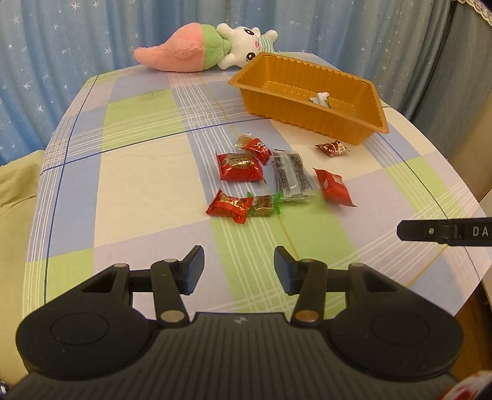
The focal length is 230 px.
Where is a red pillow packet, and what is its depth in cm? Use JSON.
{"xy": [223, 206], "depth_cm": 25.6}
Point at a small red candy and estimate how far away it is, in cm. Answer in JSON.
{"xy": [334, 189], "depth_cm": 26.3}
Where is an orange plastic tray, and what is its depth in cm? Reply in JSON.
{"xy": [280, 78], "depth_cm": 48.2}
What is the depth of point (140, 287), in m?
0.088
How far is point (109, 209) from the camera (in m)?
0.264
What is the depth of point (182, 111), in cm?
40.3
